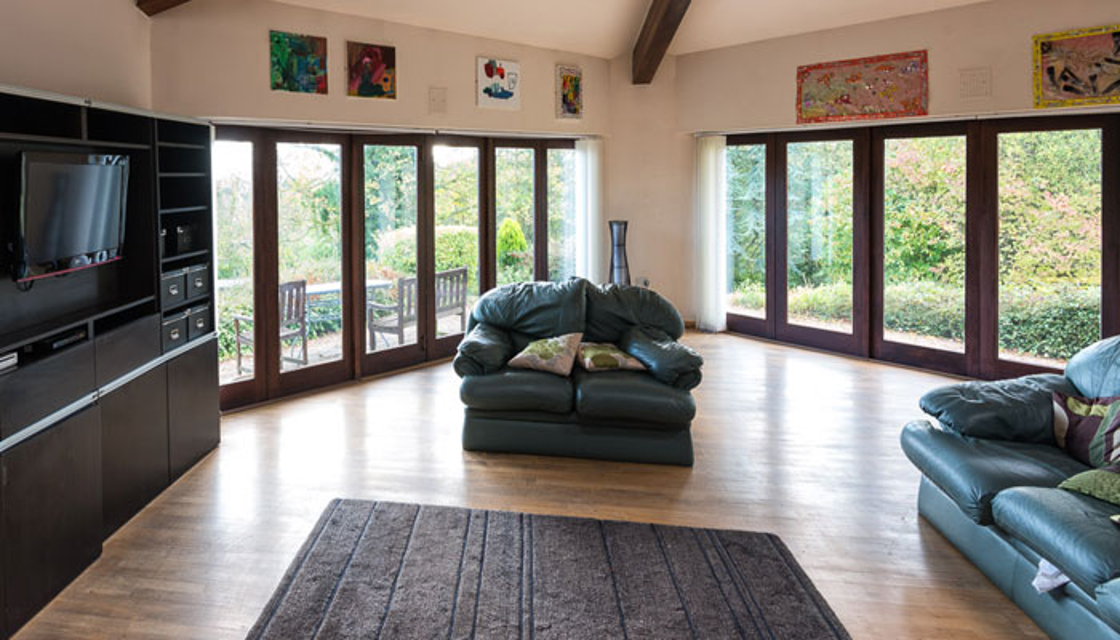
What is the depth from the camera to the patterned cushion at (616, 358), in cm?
484.8
